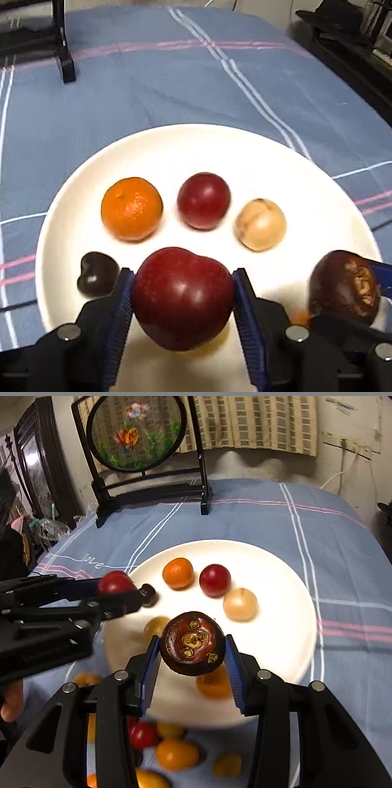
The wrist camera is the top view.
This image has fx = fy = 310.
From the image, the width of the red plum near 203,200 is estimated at 3.8 cm.
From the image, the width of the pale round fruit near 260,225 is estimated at 4.0 cm.
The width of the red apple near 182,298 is 3.7 cm.
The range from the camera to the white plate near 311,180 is 26.1 cm.
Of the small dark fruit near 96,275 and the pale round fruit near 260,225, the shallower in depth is the small dark fruit.
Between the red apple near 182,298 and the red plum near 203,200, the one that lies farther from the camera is the red plum.
